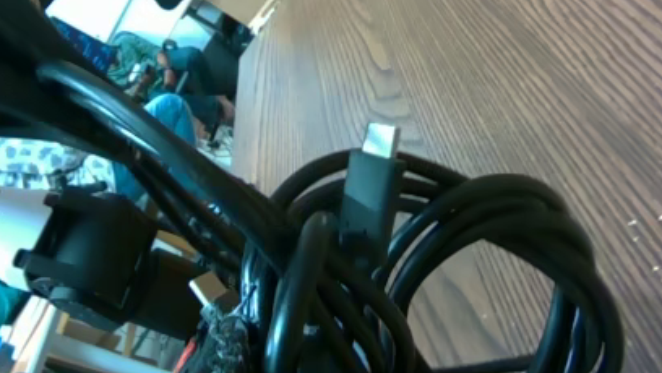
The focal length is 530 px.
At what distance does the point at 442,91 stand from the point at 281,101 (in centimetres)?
28.7

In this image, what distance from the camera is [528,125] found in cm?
27.6

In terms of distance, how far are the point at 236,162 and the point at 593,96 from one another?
0.458m

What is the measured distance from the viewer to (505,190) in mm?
120

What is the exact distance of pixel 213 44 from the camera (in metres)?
3.018

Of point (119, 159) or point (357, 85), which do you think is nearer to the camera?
point (119, 159)

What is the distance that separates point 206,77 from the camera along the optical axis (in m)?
3.062

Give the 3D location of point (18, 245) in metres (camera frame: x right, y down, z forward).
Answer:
(-0.213, 0.041, 0.345)

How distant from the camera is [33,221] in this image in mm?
352

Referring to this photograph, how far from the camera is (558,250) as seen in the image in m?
0.127

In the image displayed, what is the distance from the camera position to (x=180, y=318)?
40.7 centimetres

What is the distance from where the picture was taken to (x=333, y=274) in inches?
4.09

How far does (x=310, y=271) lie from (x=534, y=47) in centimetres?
25.3

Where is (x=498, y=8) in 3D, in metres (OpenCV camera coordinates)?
(0.106, -0.113, 0.338)

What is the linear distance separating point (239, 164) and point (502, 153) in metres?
0.397

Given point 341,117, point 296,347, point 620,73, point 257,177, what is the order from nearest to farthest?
point 296,347, point 620,73, point 341,117, point 257,177

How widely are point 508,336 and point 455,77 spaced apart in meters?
0.175

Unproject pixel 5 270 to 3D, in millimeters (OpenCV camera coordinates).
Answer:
(-223, 57, 346)

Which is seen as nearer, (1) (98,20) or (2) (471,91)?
(2) (471,91)

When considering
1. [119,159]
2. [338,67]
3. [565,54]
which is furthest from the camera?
[338,67]

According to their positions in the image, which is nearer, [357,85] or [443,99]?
[443,99]

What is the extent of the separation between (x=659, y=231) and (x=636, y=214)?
11 mm

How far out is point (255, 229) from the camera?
95 mm
